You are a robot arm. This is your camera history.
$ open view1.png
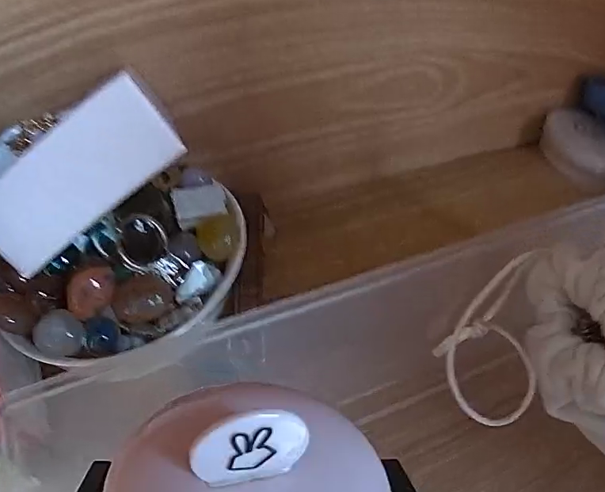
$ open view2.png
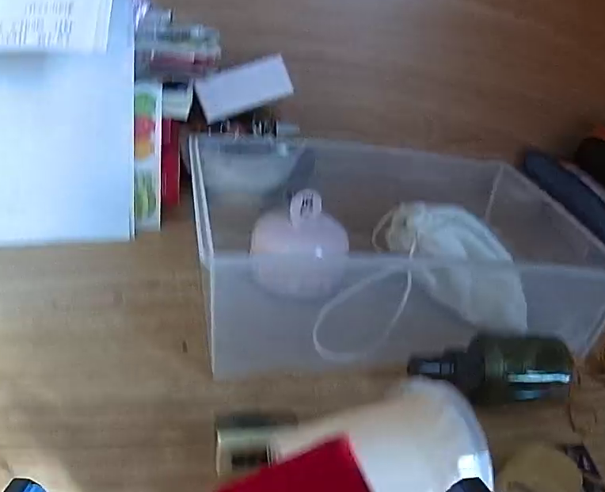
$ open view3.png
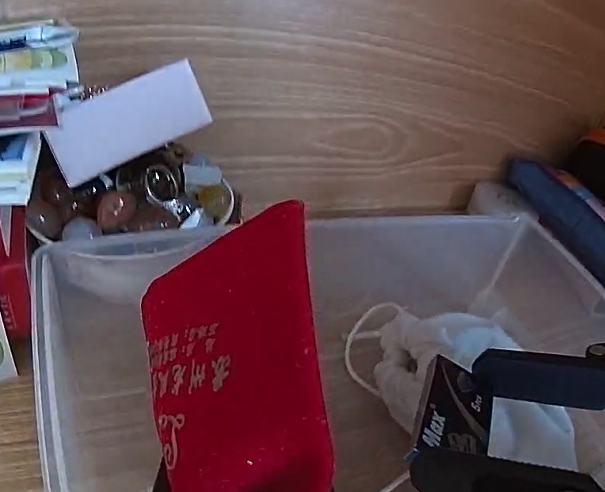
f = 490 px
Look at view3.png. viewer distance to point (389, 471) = 19 centimetres
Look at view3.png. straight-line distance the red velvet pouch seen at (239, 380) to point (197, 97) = 16 centimetres
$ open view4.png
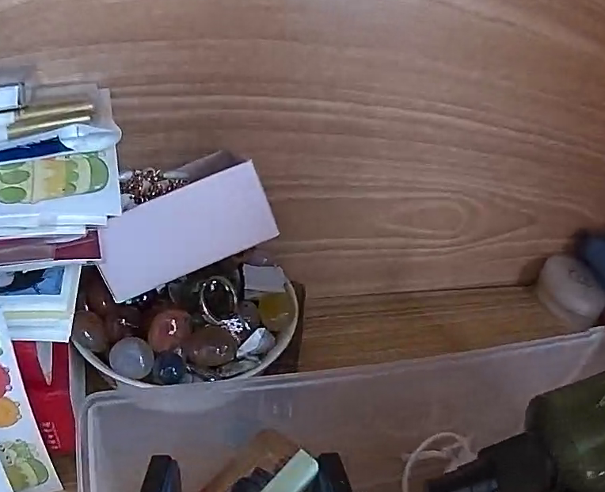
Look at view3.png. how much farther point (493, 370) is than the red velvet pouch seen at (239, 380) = 8 centimetres
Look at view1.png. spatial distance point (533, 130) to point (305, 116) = 19 centimetres
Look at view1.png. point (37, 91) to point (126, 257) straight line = 9 centimetres
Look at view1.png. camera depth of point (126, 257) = 16 centimetres
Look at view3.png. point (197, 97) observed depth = 21 centimetres
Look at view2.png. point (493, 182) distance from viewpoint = 39 centimetres
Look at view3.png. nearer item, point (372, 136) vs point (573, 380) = point (573, 380)
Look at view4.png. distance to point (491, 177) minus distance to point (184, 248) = 13 centimetres
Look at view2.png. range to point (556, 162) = 49 centimetres
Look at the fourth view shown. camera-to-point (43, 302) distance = 14 centimetres
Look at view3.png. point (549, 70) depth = 38 centimetres
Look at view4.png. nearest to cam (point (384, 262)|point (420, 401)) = point (420, 401)
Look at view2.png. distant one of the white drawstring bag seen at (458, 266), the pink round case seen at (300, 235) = the pink round case
